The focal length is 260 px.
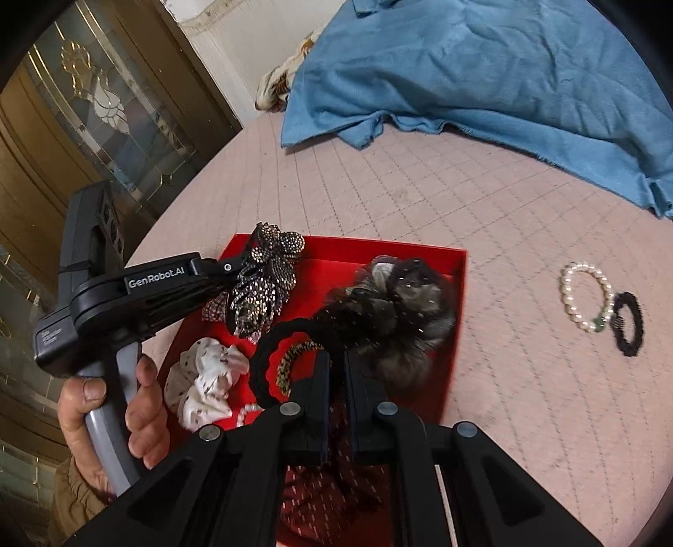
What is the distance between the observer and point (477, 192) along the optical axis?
24.0 cm

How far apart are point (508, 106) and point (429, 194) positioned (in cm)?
22.4

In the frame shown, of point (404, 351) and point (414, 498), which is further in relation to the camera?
point (404, 351)

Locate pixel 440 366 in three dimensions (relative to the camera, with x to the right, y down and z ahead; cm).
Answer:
(7.3, 5.1, 15.7)

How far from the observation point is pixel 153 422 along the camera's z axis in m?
0.114

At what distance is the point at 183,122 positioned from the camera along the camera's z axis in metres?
0.716

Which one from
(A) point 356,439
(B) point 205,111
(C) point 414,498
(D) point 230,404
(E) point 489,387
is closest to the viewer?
(C) point 414,498

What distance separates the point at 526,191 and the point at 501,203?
47 mm

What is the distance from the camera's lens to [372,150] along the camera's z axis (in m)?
0.342

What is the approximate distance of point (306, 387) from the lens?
91 mm

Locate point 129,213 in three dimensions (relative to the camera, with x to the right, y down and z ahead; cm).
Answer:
(-72.0, -27.5, 67.7)

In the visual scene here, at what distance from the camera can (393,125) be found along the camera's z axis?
1.204ft

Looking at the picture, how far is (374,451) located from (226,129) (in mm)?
1189

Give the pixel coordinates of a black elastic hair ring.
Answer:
[265,356]

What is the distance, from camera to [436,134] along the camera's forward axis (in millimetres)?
327

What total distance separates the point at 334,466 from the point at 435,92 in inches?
18.20

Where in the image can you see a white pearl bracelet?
[583, 294]

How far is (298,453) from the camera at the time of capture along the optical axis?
0.211 feet

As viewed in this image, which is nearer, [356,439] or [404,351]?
[356,439]
